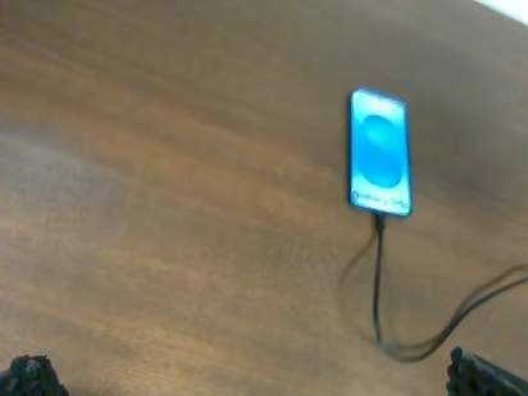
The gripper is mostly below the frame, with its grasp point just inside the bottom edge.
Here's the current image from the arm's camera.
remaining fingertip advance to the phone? About 16 in along the axis.
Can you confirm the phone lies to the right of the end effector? yes
